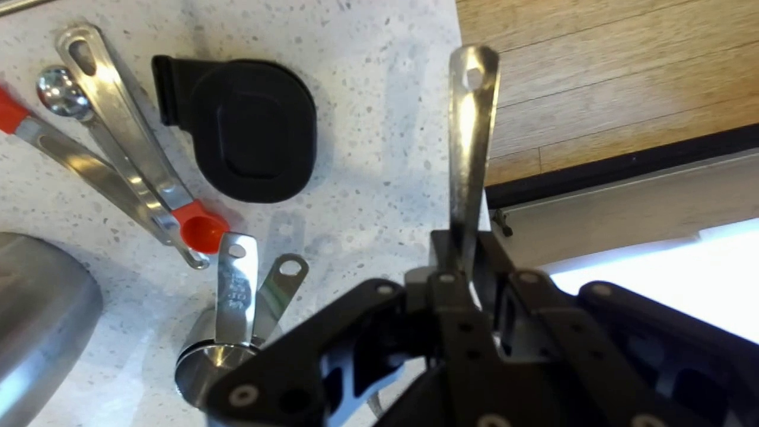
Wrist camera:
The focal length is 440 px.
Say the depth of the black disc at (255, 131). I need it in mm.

188 mm

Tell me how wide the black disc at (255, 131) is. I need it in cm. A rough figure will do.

6 cm

